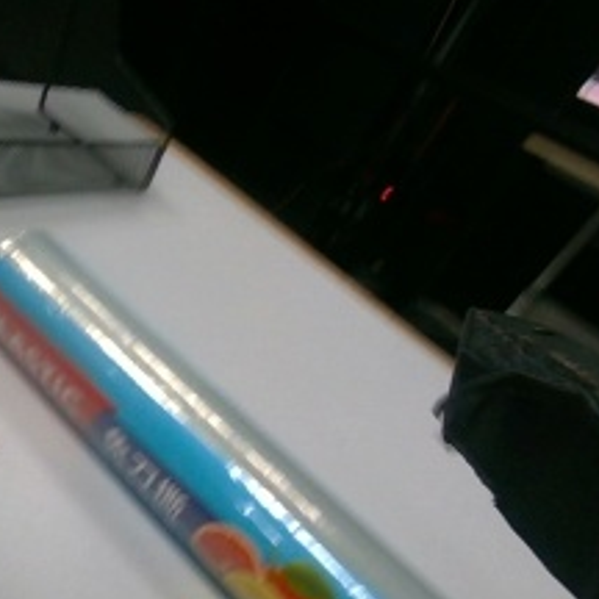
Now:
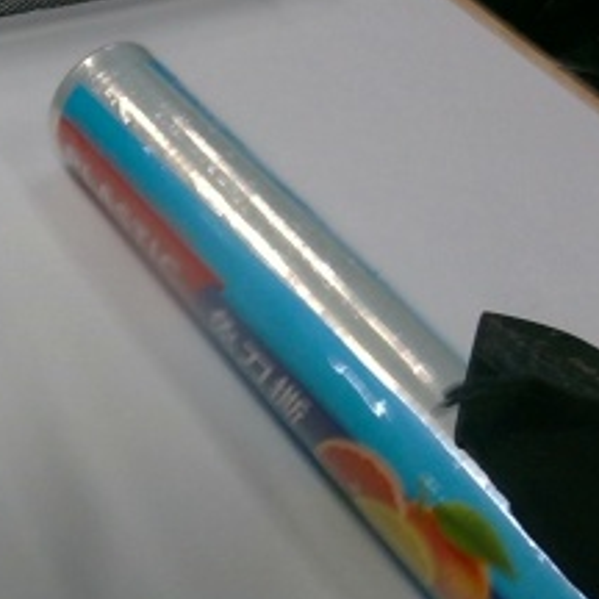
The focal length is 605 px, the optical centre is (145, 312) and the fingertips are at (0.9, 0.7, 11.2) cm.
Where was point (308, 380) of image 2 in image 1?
[186, 479]
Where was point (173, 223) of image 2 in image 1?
[74, 362]
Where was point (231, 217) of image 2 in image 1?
[121, 358]
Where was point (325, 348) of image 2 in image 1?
[199, 453]
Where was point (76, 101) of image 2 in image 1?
out of view
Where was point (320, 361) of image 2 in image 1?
[195, 464]
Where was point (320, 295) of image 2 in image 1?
[192, 414]
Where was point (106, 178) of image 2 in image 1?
[19, 330]
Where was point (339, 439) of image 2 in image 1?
[212, 524]
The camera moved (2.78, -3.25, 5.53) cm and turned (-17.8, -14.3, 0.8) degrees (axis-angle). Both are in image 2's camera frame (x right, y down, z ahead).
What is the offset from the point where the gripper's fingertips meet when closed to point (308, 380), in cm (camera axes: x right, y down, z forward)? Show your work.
Match in image 1: (186, 479)
Lens distortion: small
Corrected for the turn = (186, 479) rotated by (17.8, 14.3, -0.8) degrees = (341, 288)
Parallax in y = 288 - 380 = -92 px
Pixels from centre = 288 - 312 = -24 px
Depth = (focal length × move down - pixels from centre × move ahead) / parallax = (605 × (-3.25) - (-24) × 5.53) / (-92) = (-1966.25 - (-132.72)) / (-92) = -1833.53 / (-92) = 19.9 cm
Right of the camera = (x - centre x) × depth / focal length = (308 - 145) × 19.9 / 605 = 5.4 cm
Down from the camera = (y - centre y) × depth / focal length = (380 - 312) × 19.9 / 605 = 2.2 cm
Offset = (right, down, depth) - fingertips = (5.4, 2.2, 19.9) - (0.9, 0.7, 11.2) = (4.5, 1.5, 8.7) cm
Would the fingertips close on that exact spot? no
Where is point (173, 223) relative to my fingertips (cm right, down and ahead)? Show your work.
Match in image 1: (74, 362)
Lens distortion: small
Corrected for the turn = (74, 362) rotated by (17.8, 14.3, -0.8) degrees = (227, 170)
Parallax in x = 227 - 173 = 54 px
Pixels from centre = 227 - 145 = 82 px
Depth = (focal length × move right - pixels from centre × move ahead) / parallax = (605 × 2.78 - 82 × 5.53) / 54 = (1681.9 - 453.46) / 54 = 1228.44 / 54 = 22.7 cm
Right of the camera = (x - centre x) × depth / focal length = (173 - 145) × 22.7 / 605 = 1.1 cm
Down from the camera = (y - centre y) × depth / focal length = (223 - 312) × 22.7 / 605 = -3.3 cm
Offset = (right, down, depth) - fingertips = (1.1, -3.3, 22.7) - (0.9, 0.7, 11.2) = (0.2, -4.0, 11.5) cm
Would the fingertips close on that exact spot? no
